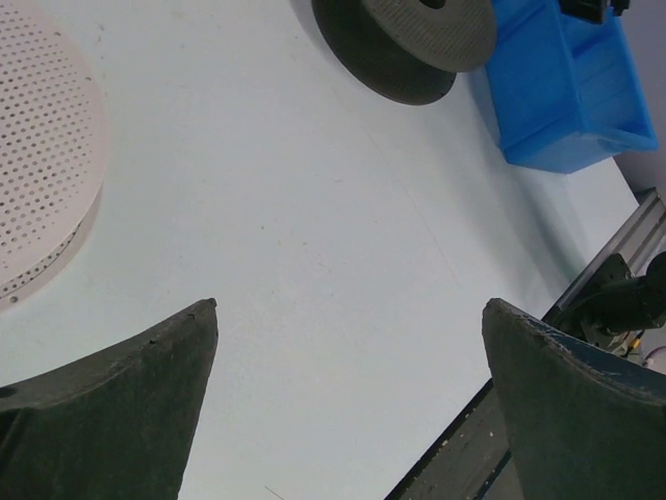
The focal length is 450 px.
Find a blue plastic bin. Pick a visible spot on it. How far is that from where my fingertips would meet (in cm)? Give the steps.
Where the fingertips would meet: at (350, 308), depth ≈ 14.9 cm
Blue plastic bin: at (564, 83), depth ≈ 48.1 cm
Ahead = object depth - fingertip depth = 48.1 - 14.9 = 33.2 cm
Right of the fingertips ≈ 22.8 cm
Down from the fingertips ≈ -19.9 cm
Total distance = √(ahead² + right² + down²) = √(33.2² + 22.8² + (-19.9)²) = 44.9 cm
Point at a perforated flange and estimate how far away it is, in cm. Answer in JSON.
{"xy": [6, 171], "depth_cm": 22.4}
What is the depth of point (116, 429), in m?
0.084
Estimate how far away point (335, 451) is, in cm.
34.5
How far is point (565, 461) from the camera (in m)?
0.090
